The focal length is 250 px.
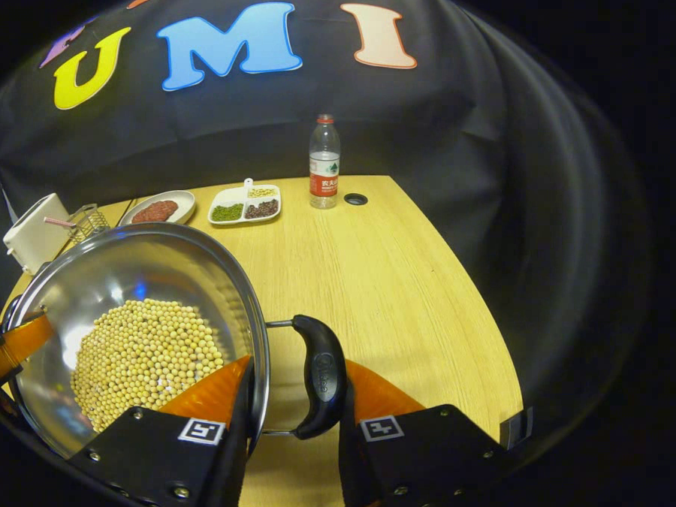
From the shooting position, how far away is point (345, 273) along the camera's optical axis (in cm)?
35.8

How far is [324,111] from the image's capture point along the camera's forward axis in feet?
1.610

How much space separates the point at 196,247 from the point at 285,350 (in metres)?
0.172

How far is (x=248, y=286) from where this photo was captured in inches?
5.08

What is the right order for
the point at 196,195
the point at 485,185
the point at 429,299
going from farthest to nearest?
the point at 485,185 > the point at 196,195 > the point at 429,299

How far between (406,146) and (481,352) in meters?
0.566

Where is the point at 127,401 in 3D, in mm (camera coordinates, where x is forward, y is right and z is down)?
(100, -158, 137)

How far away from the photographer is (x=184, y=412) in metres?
0.059

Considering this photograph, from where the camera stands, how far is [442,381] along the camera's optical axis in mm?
229

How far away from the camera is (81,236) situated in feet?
1.058

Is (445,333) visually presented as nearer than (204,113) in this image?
Yes

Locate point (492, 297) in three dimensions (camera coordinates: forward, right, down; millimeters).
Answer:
(735, 569, 165)

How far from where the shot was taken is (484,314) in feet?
1.008

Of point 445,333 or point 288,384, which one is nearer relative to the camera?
point 288,384

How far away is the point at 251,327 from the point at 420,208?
70.3 cm

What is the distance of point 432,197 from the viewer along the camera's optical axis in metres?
0.691

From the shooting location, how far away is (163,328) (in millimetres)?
159

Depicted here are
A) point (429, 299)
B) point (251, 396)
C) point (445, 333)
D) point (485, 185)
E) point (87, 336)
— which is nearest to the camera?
point (251, 396)

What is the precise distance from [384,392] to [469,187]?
747mm

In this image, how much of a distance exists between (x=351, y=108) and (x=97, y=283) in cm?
62.3

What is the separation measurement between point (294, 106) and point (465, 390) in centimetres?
67.2

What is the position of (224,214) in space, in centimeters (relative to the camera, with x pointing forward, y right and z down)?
(45.0, -22.9, -9.4)

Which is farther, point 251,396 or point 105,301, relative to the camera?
point 105,301
